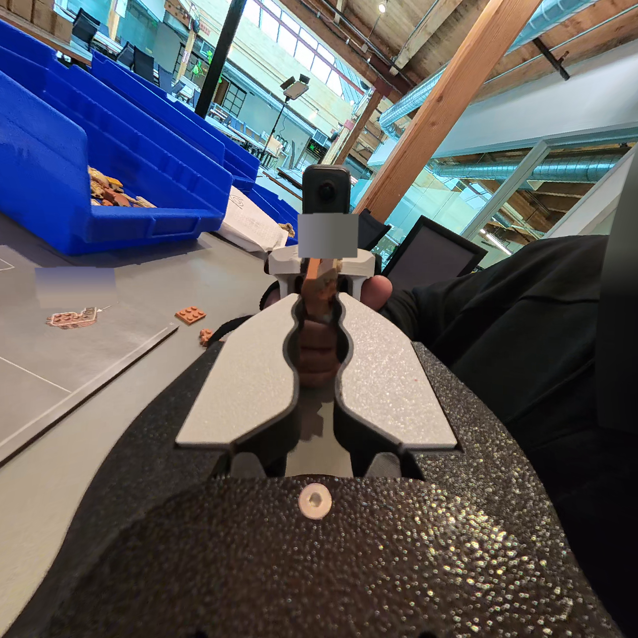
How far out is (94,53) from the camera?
0.483m

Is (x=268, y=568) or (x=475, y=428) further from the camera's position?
(x=475, y=428)

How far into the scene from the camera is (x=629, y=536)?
0.158 meters

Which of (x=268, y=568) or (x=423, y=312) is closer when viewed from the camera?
(x=268, y=568)

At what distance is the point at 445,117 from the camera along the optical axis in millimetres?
1417

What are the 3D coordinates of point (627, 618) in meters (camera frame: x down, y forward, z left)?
(0.164, 0.147, -0.169)

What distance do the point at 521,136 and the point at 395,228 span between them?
1.899m

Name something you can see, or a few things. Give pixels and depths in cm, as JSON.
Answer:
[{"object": "grey desk", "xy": [207, 269], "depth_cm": 33.7}, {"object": "blue bin", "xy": [145, 221], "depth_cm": 24.8}, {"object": "loose flat orange-brown plate", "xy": [190, 315], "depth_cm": 24.8}]

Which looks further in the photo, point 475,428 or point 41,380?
point 41,380

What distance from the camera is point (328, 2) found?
12.764 ft

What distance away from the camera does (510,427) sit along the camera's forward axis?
0.767 ft

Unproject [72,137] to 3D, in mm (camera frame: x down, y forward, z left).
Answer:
(-118, 174, 160)

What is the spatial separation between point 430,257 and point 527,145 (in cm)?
289.6

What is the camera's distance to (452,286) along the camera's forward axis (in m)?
0.409

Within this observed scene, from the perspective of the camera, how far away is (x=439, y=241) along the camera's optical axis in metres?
0.871

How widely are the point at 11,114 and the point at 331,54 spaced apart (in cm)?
628.8

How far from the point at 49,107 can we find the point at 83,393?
181 mm

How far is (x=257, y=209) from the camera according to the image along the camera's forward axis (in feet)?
1.713
